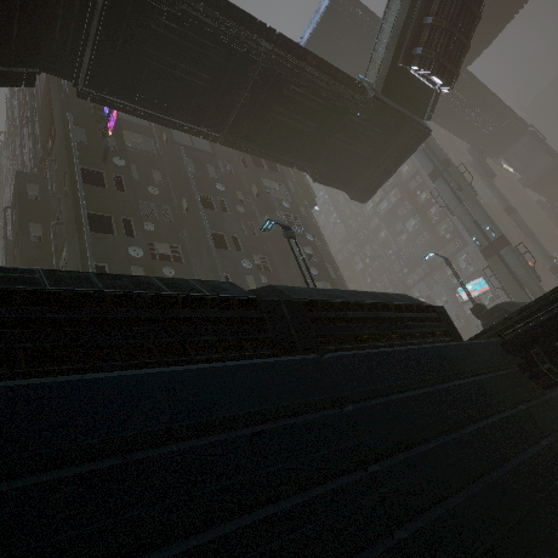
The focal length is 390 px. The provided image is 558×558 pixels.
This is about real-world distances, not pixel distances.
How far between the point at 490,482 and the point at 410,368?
249 cm

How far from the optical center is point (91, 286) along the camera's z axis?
18.5 feet

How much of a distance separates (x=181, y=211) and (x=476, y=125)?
135 ft

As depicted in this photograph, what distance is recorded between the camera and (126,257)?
59.2 ft

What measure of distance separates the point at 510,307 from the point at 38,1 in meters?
20.2

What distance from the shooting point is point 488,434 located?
7.58 m

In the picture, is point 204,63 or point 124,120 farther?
point 124,120

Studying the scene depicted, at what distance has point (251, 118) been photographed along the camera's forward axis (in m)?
19.3

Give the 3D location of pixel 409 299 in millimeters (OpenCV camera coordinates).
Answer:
(3731, 585, 10794)

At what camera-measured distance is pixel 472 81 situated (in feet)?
139

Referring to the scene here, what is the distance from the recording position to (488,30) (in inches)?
1467

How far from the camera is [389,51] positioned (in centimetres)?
2038

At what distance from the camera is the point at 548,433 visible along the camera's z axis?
9.16m

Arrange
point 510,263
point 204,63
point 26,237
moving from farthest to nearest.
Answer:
point 510,263 > point 26,237 > point 204,63

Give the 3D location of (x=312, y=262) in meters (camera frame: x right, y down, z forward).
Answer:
(2.29, -1.03, 25.82)

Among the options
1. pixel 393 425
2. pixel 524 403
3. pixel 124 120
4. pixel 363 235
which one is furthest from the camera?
pixel 363 235

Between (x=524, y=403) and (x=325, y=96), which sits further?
(x=325, y=96)

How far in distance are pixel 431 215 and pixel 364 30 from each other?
3007 cm

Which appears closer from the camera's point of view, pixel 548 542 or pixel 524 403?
pixel 548 542

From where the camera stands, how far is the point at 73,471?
12.1 feet

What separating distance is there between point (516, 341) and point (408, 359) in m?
4.57

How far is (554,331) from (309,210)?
24.1 m

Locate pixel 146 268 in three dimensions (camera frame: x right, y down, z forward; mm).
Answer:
(-5996, -417, 18235)
